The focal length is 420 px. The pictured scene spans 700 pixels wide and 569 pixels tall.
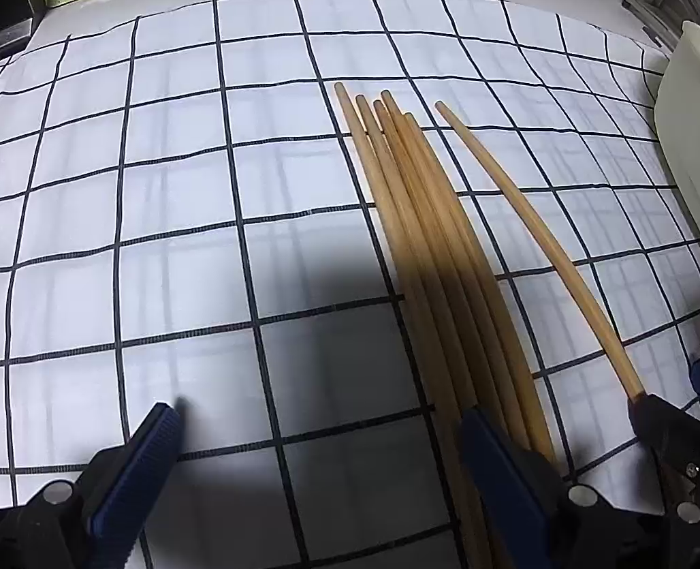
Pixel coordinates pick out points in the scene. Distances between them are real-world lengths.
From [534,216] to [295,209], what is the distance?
10.2 centimetres

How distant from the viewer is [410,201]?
0.158 m

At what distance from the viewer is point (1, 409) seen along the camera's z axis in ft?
0.334

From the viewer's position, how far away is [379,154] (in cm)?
16.7

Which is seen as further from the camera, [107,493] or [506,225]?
[506,225]

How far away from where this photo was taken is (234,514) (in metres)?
0.105

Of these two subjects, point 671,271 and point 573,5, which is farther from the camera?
point 573,5

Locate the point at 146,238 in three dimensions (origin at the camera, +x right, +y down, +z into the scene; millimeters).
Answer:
(-74, -17, 139)

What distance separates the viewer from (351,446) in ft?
0.391

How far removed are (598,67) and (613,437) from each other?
0.265 m

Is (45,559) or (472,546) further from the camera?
(472,546)

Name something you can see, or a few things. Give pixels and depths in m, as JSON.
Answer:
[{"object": "black-and-white checked cloth", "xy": [84, 264], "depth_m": 0.131}]

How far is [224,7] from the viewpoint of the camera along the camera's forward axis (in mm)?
192

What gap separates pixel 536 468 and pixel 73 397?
0.136 meters

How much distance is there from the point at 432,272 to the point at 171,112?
5.30 inches

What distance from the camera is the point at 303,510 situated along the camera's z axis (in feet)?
0.356

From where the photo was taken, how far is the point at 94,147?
0.503 ft

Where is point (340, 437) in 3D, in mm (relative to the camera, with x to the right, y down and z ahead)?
(-3, 46, 120)
